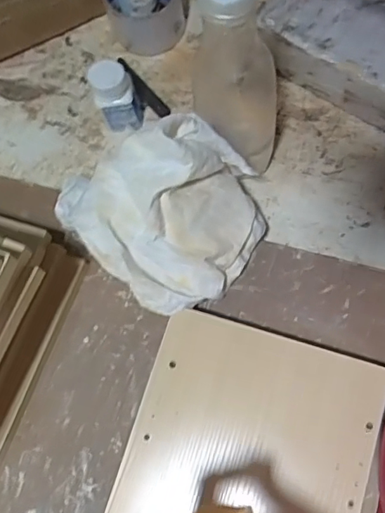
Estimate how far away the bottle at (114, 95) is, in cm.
52.3
